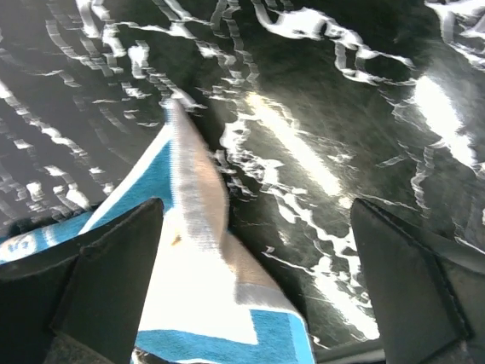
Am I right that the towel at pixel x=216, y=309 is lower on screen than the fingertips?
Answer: Yes
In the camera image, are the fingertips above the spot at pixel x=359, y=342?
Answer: Yes
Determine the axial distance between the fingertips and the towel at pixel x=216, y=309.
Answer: 1.9 centimeters
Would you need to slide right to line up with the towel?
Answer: No
